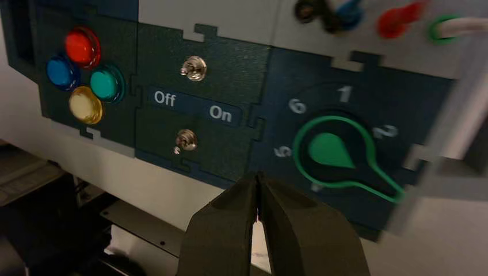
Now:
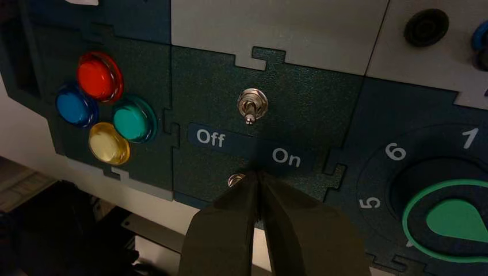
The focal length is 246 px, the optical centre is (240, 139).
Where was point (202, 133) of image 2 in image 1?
[158, 94]
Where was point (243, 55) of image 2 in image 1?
[188, 30]
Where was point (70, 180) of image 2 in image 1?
[53, 159]
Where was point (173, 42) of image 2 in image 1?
[139, 20]
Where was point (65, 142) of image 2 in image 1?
[50, 105]
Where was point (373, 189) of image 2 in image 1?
[284, 139]
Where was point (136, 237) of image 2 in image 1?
[113, 226]
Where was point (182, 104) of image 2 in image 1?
[144, 70]
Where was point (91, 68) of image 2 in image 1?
[77, 40]
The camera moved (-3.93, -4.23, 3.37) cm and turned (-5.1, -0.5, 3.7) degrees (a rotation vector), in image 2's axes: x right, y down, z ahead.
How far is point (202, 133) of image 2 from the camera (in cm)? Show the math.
Match in image 1: (158, 94)
Lens distortion: small
Without the rotation = (158, 94) rotated by (5.1, 0.5, -3.7) degrees = (155, 77)
Parallax in y = 77 - 133 = -56 px
Pixels from centre = 77 - 139 = -62 px
Depth = (focal length * move down - pixels from centre * move ahead) / parallax = (246 * (-4.23) - (-62) * 3.37) / (-56) = (-1040.58 - (-208.94)) / (-56) = -831.64 / (-56) = 14.9 cm
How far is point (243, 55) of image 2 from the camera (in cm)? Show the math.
Match in image 1: (188, 30)
Lens distortion: small
Without the rotation = (188, 30) rotated by (5.1, 0.5, -3.7) degrees = (180, 7)
Parallax in x = 180 - 243 = -63 px
Pixels from centre = 180 - 240 = -60 px
Depth = (focal length * move right - pixels from centre * move ahead) / parallax = (246 * (-3.93) - (-60) * 3.37) / (-63) = (-966.78 - (-202.2)) / (-63) = -764.58 / (-63) = 12.1 cm
